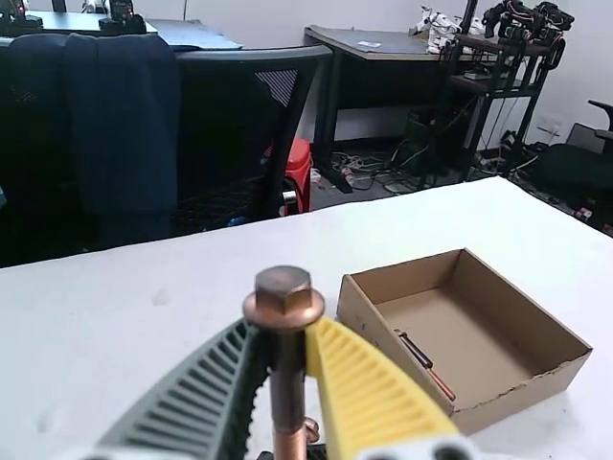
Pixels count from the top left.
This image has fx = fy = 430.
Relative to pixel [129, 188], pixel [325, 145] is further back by 192.9 centimetres.
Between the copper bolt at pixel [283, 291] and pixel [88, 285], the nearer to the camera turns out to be the copper bolt at pixel [283, 291].
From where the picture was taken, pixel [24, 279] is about 48.1 centimetres away.
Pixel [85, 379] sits 37.8 centimetres from the camera.
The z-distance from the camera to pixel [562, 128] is 267.8 centimetres.
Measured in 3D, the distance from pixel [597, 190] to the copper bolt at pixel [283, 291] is 209.4 centimetres.
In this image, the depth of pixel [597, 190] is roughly 180.7 centimetres.
